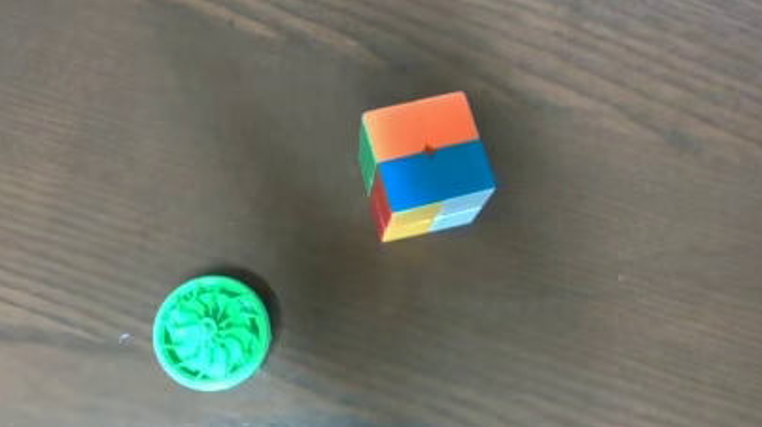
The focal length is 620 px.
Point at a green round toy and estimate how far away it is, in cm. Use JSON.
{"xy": [210, 320], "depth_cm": 27.4}
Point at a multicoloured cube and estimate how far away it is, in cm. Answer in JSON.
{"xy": [424, 165], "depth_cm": 27.2}
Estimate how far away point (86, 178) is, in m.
0.307
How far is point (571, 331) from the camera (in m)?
0.314
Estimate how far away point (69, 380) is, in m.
0.286
